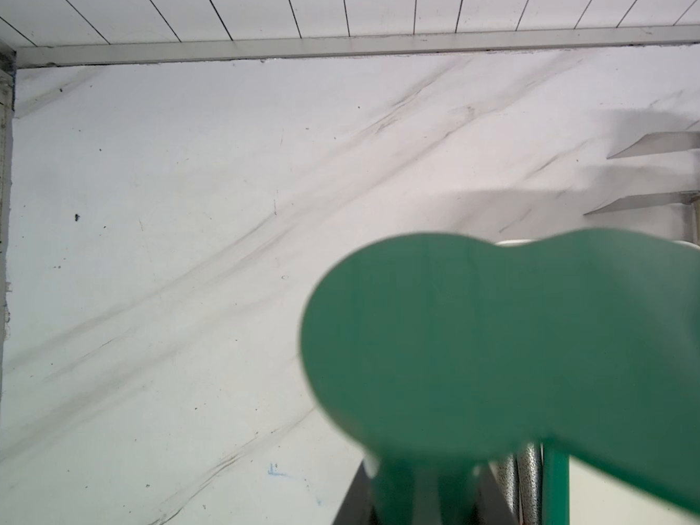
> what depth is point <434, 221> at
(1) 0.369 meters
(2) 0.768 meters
1
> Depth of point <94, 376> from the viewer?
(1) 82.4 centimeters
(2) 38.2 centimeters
2
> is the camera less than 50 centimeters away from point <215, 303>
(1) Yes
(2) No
1
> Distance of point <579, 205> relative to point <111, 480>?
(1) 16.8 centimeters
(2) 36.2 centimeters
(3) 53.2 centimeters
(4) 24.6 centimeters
3
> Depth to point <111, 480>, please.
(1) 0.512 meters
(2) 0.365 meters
2
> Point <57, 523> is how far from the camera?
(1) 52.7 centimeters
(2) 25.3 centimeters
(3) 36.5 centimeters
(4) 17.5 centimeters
3
